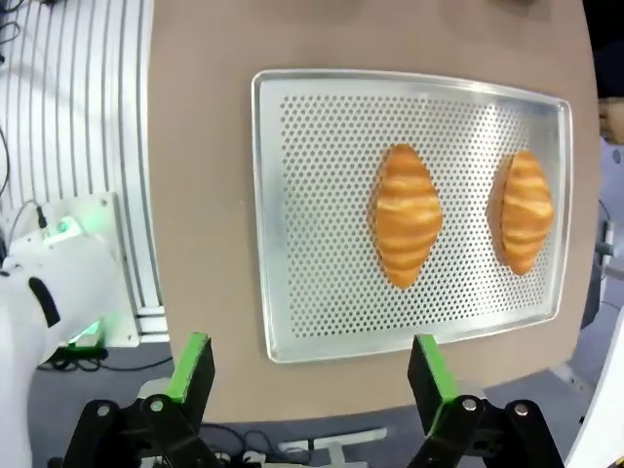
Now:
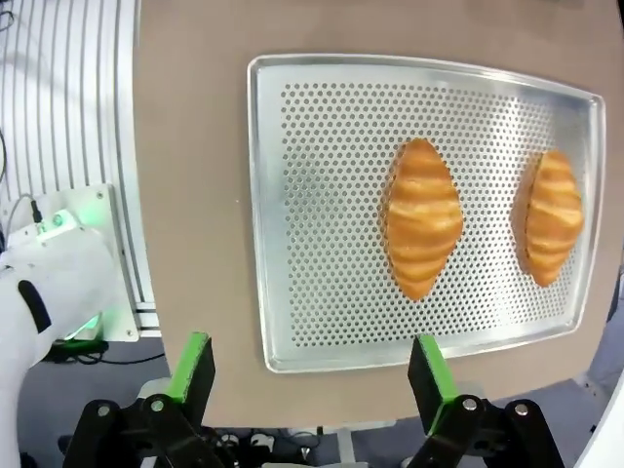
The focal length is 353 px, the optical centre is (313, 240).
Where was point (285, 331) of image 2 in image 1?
[285, 322]
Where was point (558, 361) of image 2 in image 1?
[540, 349]
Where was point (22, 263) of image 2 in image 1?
[31, 263]
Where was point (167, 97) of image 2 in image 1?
[177, 107]
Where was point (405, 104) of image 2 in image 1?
[389, 114]
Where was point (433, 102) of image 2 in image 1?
[414, 112]
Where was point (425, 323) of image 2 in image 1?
[413, 312]
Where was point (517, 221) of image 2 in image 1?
[492, 217]
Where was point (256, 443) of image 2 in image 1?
[249, 460]
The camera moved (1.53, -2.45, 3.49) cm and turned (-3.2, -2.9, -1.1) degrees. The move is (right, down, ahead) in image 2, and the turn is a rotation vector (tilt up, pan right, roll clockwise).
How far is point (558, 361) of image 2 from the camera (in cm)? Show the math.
In image 1: (540, 349)
Lens distortion: too large to triangulate
Depth: about 39.5 cm
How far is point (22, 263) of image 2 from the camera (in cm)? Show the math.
In image 1: (31, 263)
Lens distortion: too large to triangulate
Depth: about 30.4 cm
